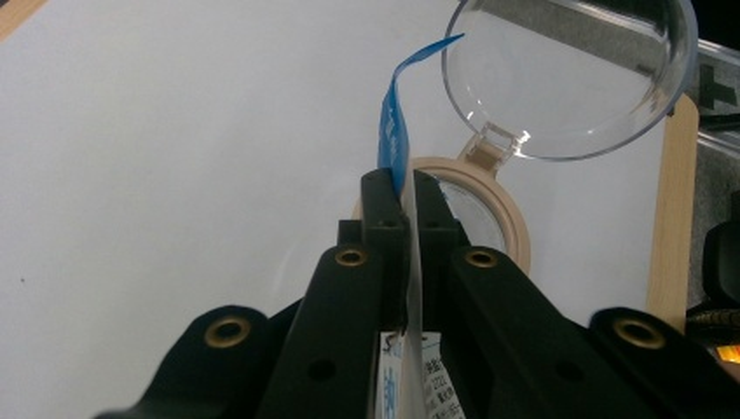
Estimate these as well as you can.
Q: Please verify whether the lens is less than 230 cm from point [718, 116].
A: Yes
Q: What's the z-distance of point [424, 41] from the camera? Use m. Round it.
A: ~0.33 m
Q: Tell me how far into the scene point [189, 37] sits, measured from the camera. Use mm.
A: ~300 mm
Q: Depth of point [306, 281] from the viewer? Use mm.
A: ~241 mm
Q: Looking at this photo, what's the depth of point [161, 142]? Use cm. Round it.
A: ~26 cm
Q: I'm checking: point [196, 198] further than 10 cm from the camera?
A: Yes
